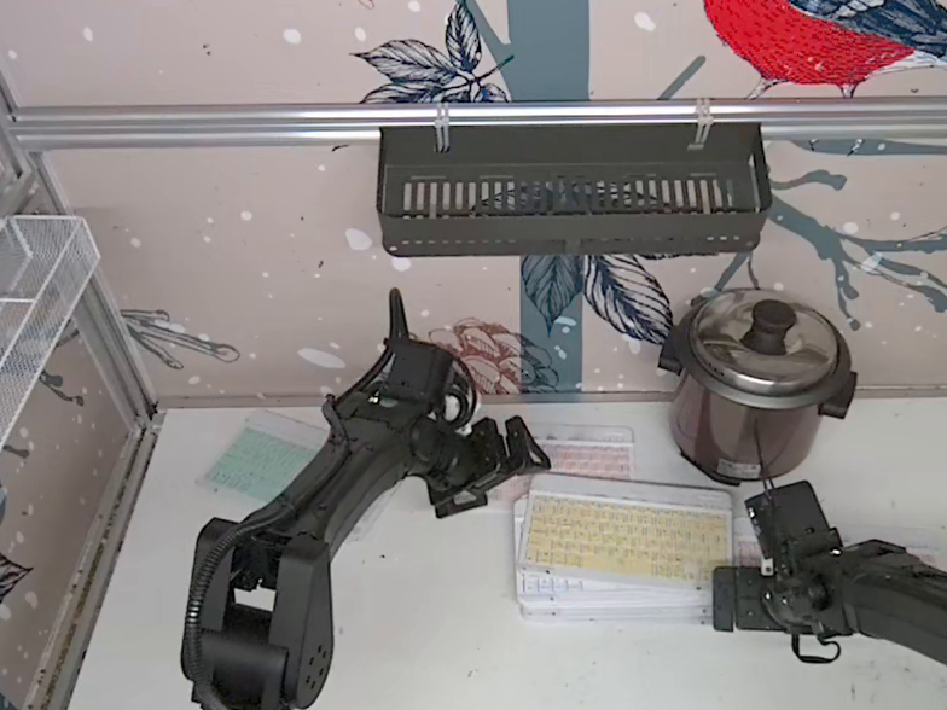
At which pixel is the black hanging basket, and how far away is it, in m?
(443, 188), 0.955 m
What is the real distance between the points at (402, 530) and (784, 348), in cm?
51.4
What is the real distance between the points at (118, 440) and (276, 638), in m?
0.776
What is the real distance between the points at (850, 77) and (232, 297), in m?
0.780
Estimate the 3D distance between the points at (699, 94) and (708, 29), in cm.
6.2
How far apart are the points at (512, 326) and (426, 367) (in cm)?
36.0
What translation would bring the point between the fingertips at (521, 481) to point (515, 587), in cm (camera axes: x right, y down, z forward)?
-0.7, 12.2, -1.2
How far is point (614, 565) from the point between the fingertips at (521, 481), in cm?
14.5
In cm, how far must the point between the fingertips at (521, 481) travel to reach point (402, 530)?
18.3
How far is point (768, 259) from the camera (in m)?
1.118
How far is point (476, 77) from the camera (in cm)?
94.4
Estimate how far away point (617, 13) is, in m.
0.895
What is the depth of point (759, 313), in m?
1.018
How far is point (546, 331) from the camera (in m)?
1.201
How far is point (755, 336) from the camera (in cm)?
102.7
